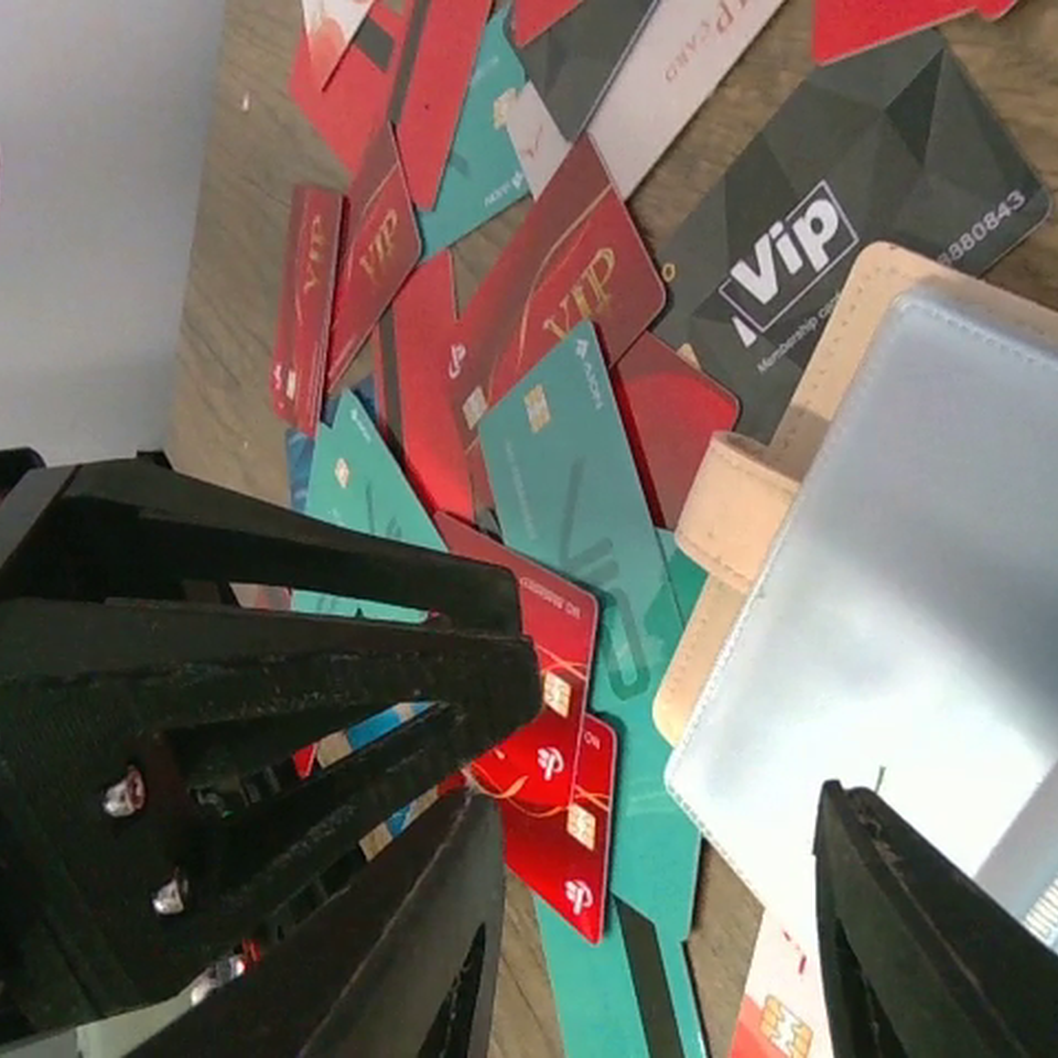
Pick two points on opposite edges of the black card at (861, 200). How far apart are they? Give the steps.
Real span ≈ 7.4 cm
Edge pixels: (673, 347), (986, 103)
Apparent span = √((986 - 673)² + (347 - 103)²) = 397 px
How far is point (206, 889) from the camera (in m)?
0.135
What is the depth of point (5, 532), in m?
0.131
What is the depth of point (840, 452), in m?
0.131
